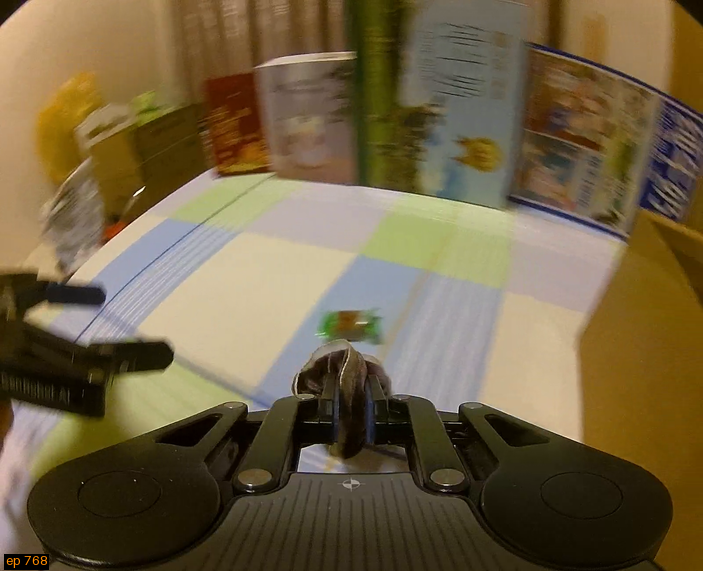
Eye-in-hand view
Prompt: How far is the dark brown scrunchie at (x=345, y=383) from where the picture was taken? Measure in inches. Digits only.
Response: 5.0

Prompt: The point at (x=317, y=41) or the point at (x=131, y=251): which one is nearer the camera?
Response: point at (x=131, y=251)

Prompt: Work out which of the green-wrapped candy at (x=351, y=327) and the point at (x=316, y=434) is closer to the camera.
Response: point at (x=316, y=434)

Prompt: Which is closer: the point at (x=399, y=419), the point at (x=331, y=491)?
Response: point at (x=331, y=491)

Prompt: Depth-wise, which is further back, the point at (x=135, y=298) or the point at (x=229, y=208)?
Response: point at (x=229, y=208)

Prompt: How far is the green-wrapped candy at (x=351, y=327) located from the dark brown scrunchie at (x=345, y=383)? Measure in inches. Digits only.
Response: 4.5

